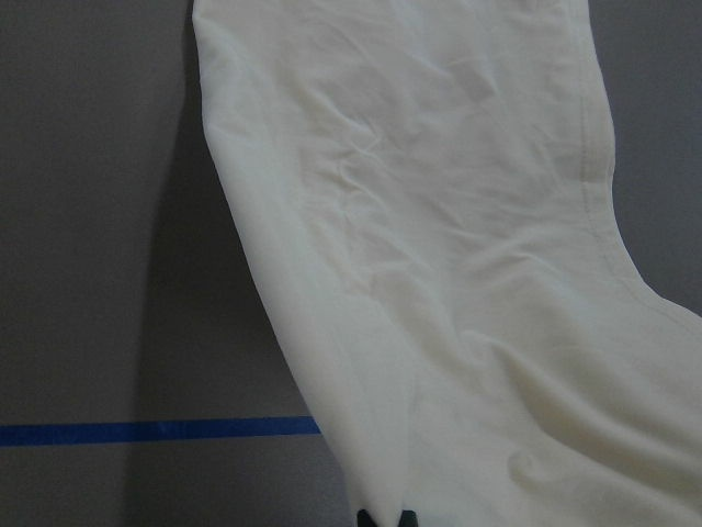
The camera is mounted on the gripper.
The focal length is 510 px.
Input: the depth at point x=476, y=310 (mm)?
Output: Its depth is about 329 mm.
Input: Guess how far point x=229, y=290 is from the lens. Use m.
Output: Depth: 0.278 m.
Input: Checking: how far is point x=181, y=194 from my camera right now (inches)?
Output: Point x=181, y=194 sits about 10.9 in away.
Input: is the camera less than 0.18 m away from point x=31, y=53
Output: No
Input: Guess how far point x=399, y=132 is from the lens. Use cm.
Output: I'd estimate 32.1 cm.
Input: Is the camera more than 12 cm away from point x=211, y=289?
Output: Yes
